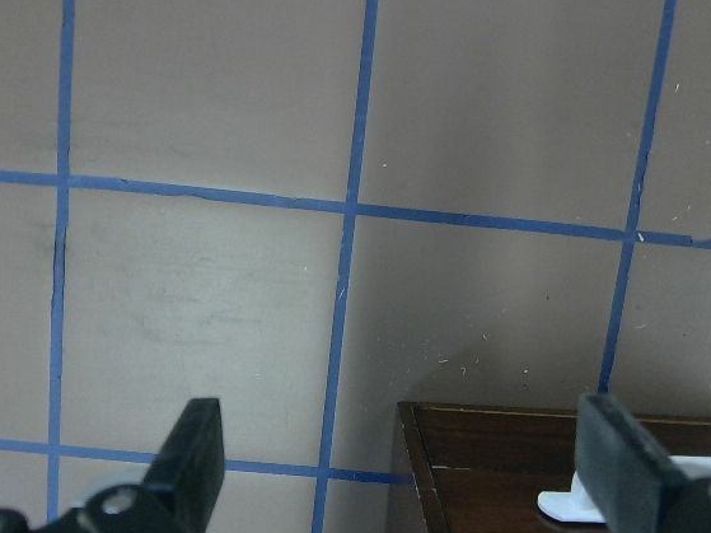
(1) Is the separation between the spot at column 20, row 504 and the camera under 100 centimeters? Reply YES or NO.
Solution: YES
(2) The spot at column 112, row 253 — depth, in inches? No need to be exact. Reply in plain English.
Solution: The estimated depth of the spot at column 112, row 253 from the camera is 20 inches.
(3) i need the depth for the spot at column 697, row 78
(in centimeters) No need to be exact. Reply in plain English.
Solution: In camera coordinates, the spot at column 697, row 78 has a depth of 49 centimeters.
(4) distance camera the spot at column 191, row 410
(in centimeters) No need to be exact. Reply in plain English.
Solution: The distance from the camera to the spot at column 191, row 410 is 14 centimeters.
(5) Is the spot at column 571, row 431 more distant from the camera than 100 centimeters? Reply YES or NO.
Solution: NO
